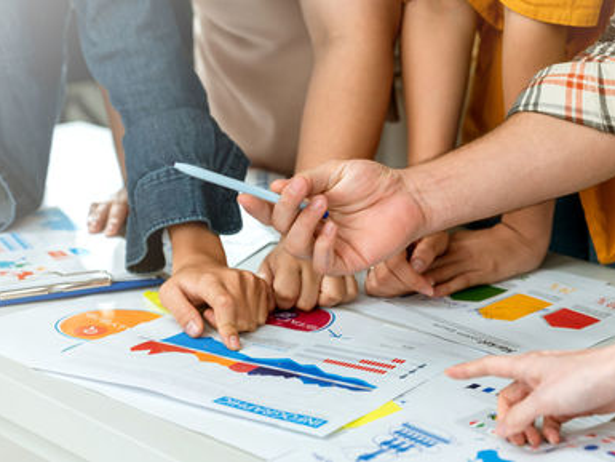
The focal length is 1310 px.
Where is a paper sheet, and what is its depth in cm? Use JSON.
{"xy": [270, 366], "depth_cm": 100.0}
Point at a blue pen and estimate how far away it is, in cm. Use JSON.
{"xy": [232, 183], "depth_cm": 100.3}
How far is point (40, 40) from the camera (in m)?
1.34
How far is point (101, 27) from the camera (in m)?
1.25
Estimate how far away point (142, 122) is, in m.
1.21
